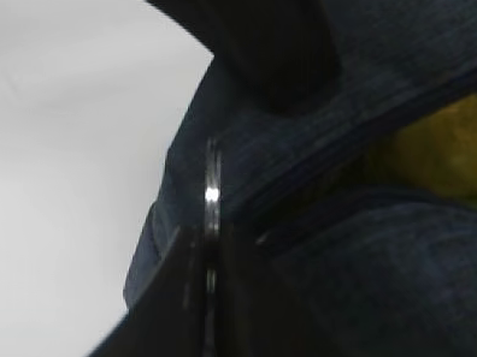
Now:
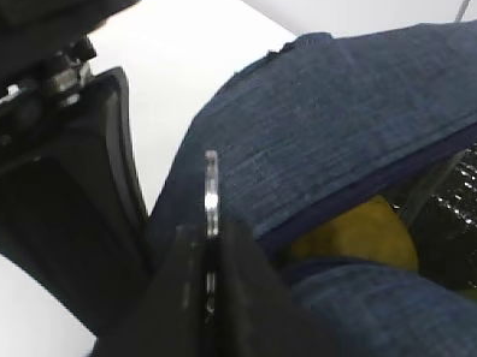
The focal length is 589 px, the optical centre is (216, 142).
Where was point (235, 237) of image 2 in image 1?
on the gripper
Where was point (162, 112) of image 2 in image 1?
hidden
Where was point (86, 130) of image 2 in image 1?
moved
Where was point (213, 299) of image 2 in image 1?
on the gripper
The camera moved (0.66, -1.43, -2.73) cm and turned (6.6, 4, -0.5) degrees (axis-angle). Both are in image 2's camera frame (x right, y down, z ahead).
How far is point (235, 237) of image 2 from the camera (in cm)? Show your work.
Match in image 1: it moves with the camera, so can't triangulate
Estimated depth ≈ 10.8 cm
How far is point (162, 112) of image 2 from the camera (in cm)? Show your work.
Match in image 1: hidden, so can't triangulate
Estimated depth ≈ 54.8 cm
